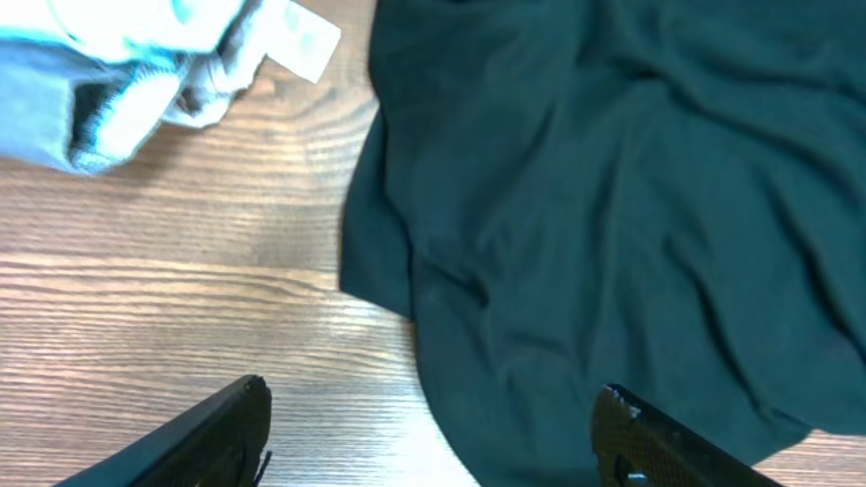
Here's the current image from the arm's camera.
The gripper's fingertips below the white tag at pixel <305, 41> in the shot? yes
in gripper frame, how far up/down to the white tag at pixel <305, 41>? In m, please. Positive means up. 0.066
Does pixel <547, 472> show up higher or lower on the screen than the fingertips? lower
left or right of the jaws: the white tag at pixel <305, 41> left
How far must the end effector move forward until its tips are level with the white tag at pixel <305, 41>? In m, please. 0.243
